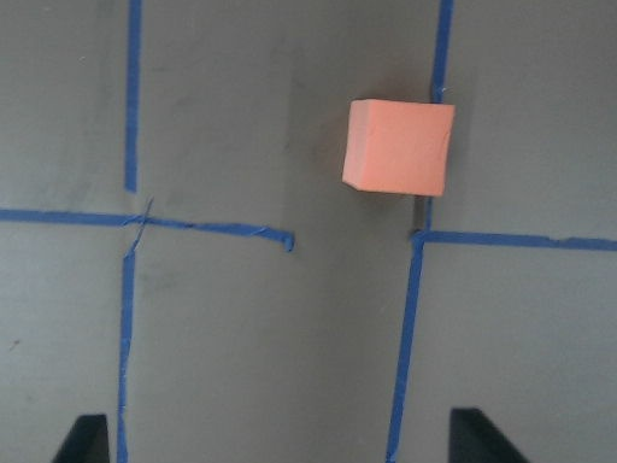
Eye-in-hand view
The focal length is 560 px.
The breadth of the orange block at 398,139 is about 7.2 centimeters.
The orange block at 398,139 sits 38.4 centimeters from the camera.
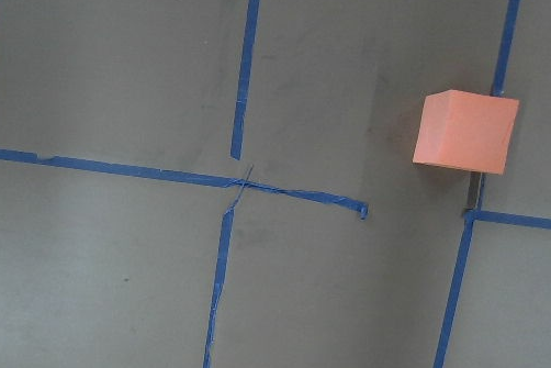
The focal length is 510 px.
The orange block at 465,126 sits 42.7 centimeters from the camera.
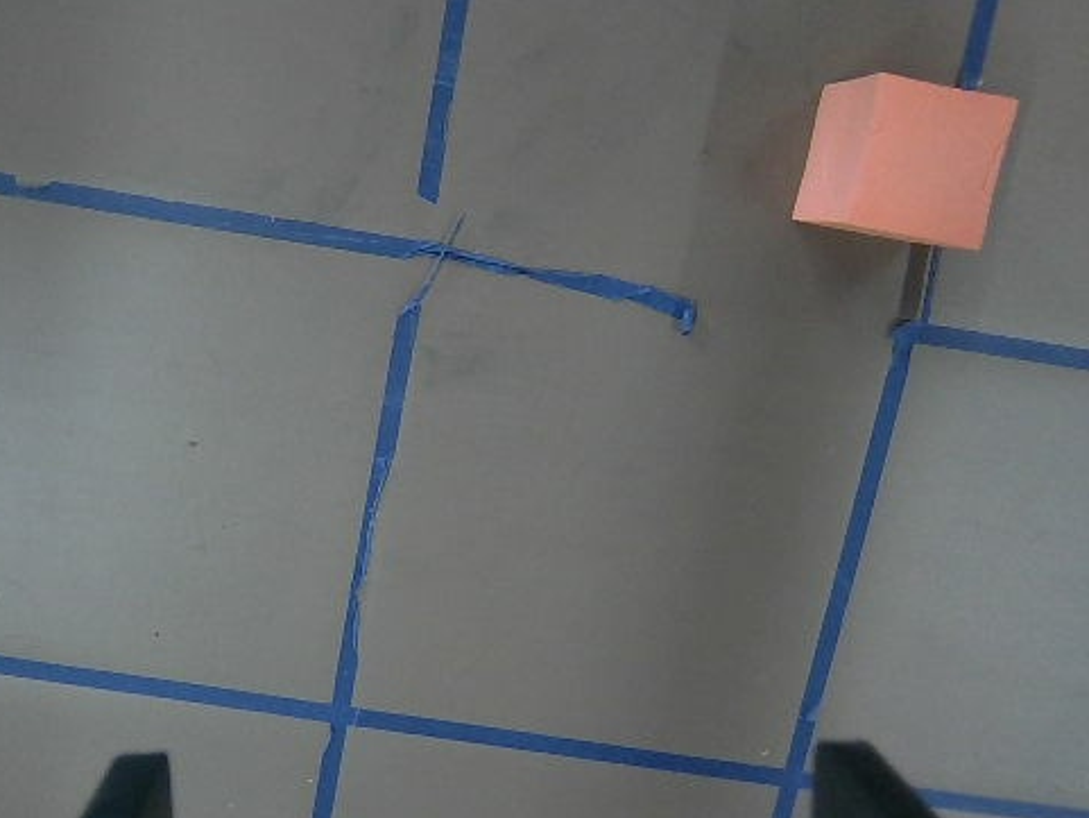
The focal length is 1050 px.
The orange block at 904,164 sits 42.9 centimeters from the camera.
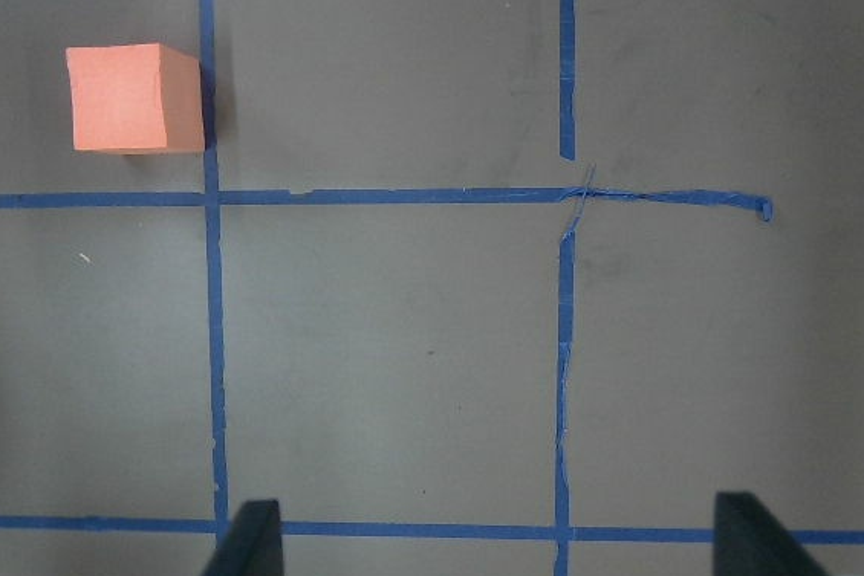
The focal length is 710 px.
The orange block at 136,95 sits 42.4 centimeters from the camera.
